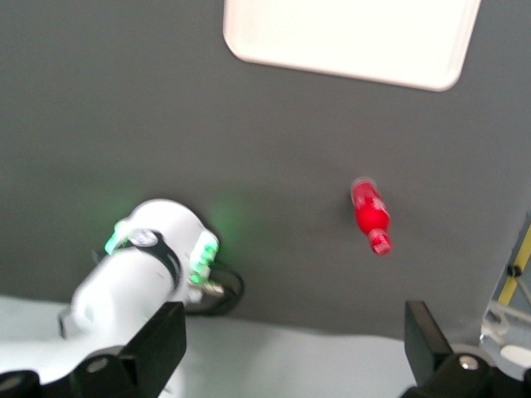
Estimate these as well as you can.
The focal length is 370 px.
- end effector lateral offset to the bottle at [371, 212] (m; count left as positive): -0.095
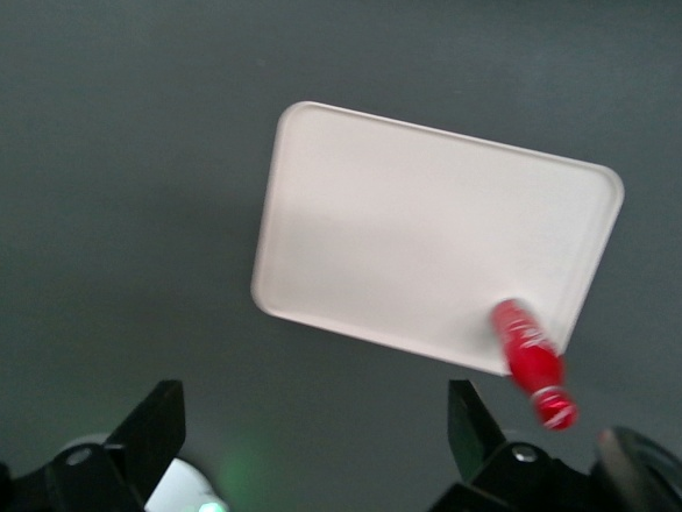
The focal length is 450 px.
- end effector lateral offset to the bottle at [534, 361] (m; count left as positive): -0.184
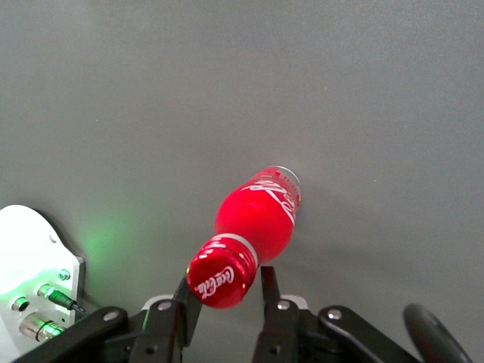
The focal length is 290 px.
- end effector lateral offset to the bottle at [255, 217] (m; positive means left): -0.016
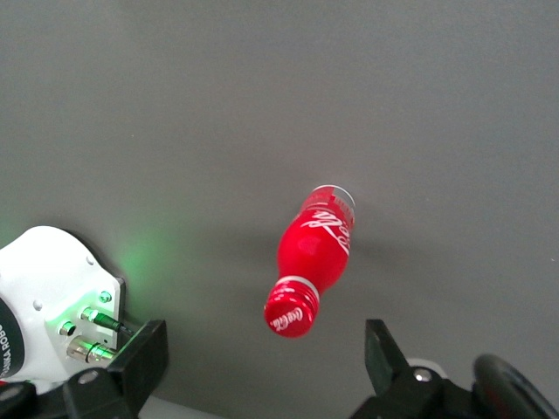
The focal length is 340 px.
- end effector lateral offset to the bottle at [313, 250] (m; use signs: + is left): -0.028
